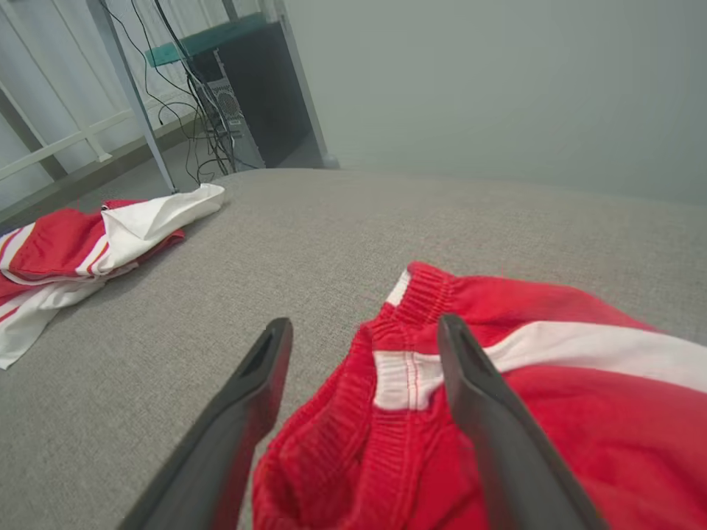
Depth reading at the garment located at <589, 426>? [metres] Digits only.
Answer:
0.119
Depth reading at the spot at <499, 221>? [metres] Digits only.
Answer:
0.268
Depth reading at the spot at <226, 359>? [metres] Digits only.
Answer:
0.225
Depth reading at the spot at <545, 455>? [metres] Digits only.
Answer:
0.061
Depth reading at the spot at <533, 23>? [metres] Digits only.
Answer:
0.458
